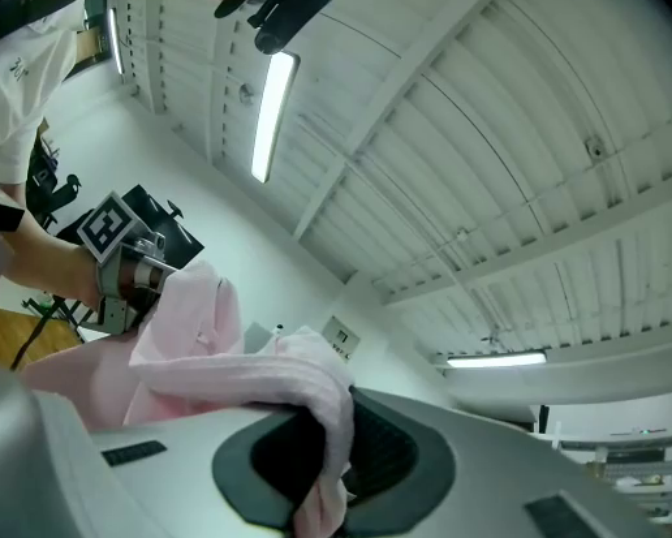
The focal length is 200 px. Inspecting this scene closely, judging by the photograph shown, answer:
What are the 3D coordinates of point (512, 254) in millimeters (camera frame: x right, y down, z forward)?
(1408, -144, 1267)

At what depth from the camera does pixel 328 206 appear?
7.012 feet

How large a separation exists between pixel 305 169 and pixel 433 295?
1.847m

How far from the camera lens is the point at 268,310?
2.088 m

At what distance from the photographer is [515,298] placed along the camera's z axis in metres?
1.514

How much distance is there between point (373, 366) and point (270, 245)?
196.6cm

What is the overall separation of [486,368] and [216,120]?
5048mm

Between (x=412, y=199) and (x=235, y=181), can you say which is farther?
(x=235, y=181)

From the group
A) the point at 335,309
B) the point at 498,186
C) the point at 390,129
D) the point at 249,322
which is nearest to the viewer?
the point at 498,186

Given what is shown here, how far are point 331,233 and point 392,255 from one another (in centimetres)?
80.0

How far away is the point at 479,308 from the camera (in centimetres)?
161.7

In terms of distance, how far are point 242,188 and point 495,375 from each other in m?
4.564

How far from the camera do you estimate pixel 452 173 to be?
48.73 inches

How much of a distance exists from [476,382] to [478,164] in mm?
3124

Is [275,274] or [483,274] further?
[275,274]

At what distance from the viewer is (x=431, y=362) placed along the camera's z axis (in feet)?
9.460

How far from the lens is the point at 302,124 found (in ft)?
4.637

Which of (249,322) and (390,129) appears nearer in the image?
(390,129)

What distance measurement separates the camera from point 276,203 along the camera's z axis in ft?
8.356

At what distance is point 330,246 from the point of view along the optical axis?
2.621 metres

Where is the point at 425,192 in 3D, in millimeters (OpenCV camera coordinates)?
(707, -621, 1455)

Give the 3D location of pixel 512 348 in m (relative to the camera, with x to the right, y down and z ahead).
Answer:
(2.262, 0.960, 1.877)

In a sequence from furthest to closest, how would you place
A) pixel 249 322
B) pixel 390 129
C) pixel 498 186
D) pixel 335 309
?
1. pixel 335 309
2. pixel 249 322
3. pixel 390 129
4. pixel 498 186
